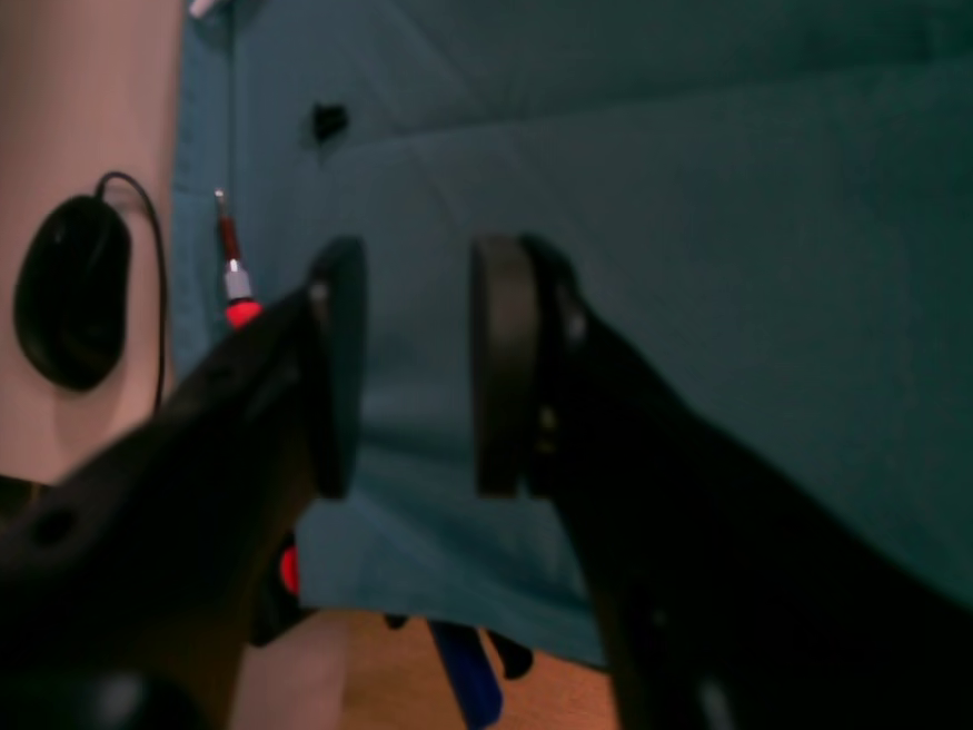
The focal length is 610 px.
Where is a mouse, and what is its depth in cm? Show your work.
Location: (70, 289)
Edge pixels: (65, 388), (77, 197)
Size in the image = √((77 − 65)² + (388 − 197)²) = 191 px
True size ≈ 10.3 cm
Depth = focal length × true size / size in the image = 610 × 10.3 / 191 = 32.9 cm
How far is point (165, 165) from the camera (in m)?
0.32
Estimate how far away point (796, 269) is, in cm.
17.9
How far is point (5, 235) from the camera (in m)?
0.39
